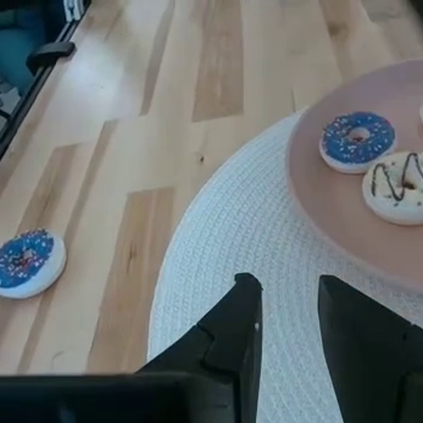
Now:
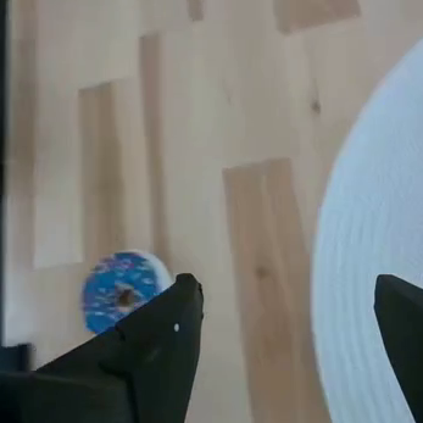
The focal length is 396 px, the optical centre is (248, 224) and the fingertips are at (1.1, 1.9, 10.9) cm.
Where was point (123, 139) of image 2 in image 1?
[71, 174]
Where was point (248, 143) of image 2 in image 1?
[150, 177]
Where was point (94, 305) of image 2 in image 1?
[0, 260]
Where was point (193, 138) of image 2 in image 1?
[116, 175]
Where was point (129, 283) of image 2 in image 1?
[31, 247]
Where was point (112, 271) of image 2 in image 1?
[24, 239]
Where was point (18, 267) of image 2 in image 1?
out of view
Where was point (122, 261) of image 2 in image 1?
[33, 233]
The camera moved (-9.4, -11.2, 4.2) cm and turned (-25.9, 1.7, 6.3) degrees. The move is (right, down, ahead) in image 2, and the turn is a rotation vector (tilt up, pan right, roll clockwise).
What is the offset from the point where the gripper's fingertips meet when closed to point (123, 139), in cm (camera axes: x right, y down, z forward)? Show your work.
Match in image 1: (71, 174)
Lens distortion: small
Without the rotation = (71, 174) rotated by (25.9, -1.7, -6.3) degrees = (8, -10)
Parallax in y = -10 - 139 = -149 px
Pixels from centre = -10 - 224 = -234 px
Depth = (focal length * move down - pixels from centre * move ahead) / parallax = (396 * (-11.2) - (-234) * 4.2) / (-149) = (-4435.2 - (-982.8)) / (-149) = -3452.4 / (-149) = 23.2 cm
Right of the camera = (x - centre x) * depth / focal length = (123 - 248) * 23.2 / 396 = -7.3 cm
Down from the camera = (y - centre y) * depth / focal length = (139 - 224) * 23.2 / 396 = -5.0 cm
Offset = (right, down, depth) - fingertips = (-7.3, -5.0, 23.2) - (1.1, 1.9, 10.9) = (-8.4, -6.9, 12.3) cm
Between the fingers? no
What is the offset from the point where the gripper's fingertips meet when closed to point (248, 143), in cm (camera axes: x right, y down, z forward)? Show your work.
Match in image 1: (150, 177)
Lens distortion: small
Without the rotation = (150, 177) rotated by (25.9, -1.7, -6.3) degrees = (103, -16)
Parallax in y = -16 - 143 = -159 px
Pixels from centre = -16 - 224 = -240 px
Depth = (focal length * move down - pixels from centre * move ahead) / parallax = (396 * (-11.2) - (-240) * 4.2) / (-159) = (-4435.2 - (-1008)) / (-159) = -3427.2 / (-159) = 21.6 cm
Right of the camera = (x - centre x) * depth / focal length = (248 - 248) * 21.6 / 396 = 0.0 cm
Down from the camera = (y - centre y) * depth / focal length = (143 - 224) * 21.6 / 396 = -4.4 cm
Offset = (right, down, depth) - fingertips = (0.0, -4.4, 21.6) - (1.1, 1.9, 10.9) = (-1.1, -6.3, 10.7) cm
Between the fingers? no
